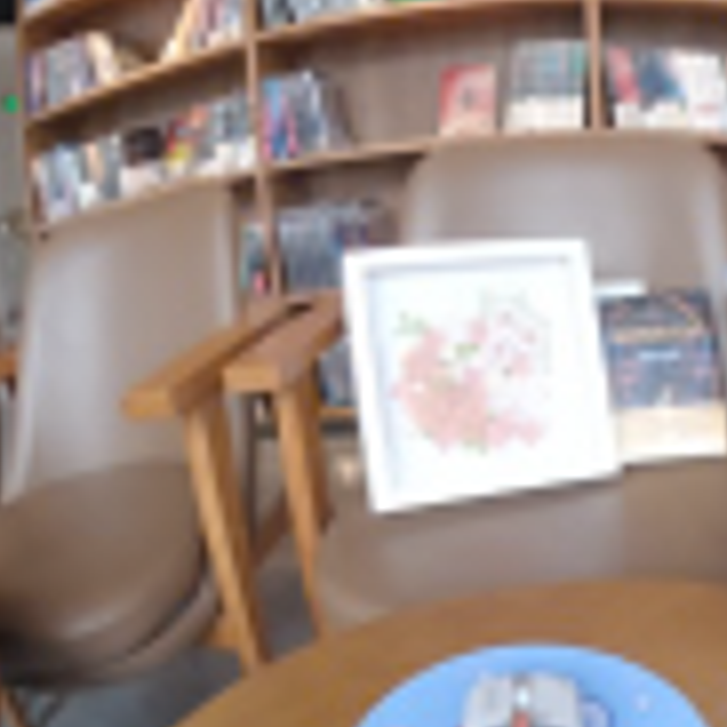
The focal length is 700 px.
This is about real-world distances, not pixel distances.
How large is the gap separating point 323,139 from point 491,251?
1195 millimetres

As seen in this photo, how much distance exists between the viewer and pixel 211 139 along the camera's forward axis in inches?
76.20

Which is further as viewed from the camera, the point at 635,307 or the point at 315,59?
the point at 315,59

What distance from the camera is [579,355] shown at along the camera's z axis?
0.79 m

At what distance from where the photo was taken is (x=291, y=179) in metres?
2.03

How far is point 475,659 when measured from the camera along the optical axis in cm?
39.0

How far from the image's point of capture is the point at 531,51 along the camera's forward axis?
64.00 inches

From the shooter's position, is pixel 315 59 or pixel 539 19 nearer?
pixel 539 19

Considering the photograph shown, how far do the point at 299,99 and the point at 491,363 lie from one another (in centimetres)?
131.0

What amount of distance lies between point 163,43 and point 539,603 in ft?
7.20

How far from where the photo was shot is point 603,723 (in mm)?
321

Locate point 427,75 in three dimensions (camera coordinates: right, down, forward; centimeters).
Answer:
(13.4, -86.1, 195.6)

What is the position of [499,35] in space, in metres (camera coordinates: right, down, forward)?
(0.318, -0.972, 1.860)

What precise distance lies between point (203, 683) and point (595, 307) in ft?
3.03

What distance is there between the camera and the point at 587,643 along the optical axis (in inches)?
15.17

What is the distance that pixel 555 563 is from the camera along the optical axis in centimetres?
61.8

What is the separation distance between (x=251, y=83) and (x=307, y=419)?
1296 millimetres

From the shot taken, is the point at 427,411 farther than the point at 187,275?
No

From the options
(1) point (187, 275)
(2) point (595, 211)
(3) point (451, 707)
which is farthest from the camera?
(1) point (187, 275)

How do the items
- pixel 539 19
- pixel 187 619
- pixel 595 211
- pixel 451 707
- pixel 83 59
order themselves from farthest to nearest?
1. pixel 83 59
2. pixel 539 19
3. pixel 595 211
4. pixel 187 619
5. pixel 451 707

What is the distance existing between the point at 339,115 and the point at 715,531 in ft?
5.44

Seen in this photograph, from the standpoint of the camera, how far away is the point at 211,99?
2082mm

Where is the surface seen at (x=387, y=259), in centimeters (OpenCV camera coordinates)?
(2.3, -11.8, 78.9)
